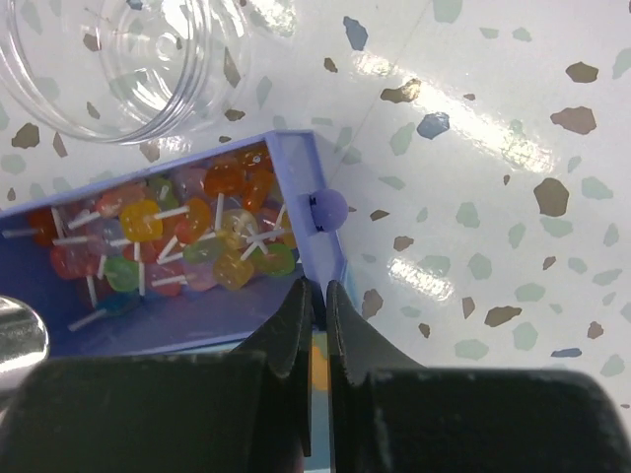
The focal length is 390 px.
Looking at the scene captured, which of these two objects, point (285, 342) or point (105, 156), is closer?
point (285, 342)

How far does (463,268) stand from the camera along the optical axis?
214mm

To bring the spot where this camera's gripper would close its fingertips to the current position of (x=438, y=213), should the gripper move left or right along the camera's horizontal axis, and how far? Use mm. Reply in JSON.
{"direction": "right", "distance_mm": 62}

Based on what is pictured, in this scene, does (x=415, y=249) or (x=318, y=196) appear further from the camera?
(x=415, y=249)

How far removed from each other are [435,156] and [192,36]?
134 millimetres

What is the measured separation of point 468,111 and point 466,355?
0.139 metres

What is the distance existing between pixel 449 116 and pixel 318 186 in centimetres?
7.2

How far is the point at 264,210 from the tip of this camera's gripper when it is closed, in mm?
65

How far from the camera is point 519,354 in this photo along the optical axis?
22.7 cm

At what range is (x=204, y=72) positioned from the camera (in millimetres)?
194

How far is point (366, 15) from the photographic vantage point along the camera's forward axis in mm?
177

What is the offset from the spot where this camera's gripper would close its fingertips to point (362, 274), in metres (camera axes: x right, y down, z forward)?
(0.024, 0.000, 0.072)

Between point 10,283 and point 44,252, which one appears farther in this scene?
point 44,252

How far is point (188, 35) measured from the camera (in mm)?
189

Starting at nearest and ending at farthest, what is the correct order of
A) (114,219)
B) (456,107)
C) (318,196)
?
1. (318,196)
2. (456,107)
3. (114,219)

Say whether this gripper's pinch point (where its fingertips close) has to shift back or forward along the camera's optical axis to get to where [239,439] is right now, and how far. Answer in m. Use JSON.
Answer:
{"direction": "back", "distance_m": 0.117}

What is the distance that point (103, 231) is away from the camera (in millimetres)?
213

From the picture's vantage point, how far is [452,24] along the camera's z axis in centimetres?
17.5

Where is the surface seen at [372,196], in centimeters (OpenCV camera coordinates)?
(2.6, -2.4, 20.6)

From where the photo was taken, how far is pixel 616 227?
19.7 cm

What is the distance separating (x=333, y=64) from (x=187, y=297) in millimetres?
145

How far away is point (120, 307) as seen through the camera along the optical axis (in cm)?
22.3

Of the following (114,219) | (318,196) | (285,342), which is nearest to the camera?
(285,342)

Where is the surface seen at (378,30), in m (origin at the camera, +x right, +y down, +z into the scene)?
(0.026, -0.099, 0.179)

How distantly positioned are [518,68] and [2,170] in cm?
28.5

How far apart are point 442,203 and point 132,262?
172mm

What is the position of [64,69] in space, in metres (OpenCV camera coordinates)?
(-0.136, -0.091, 0.201)
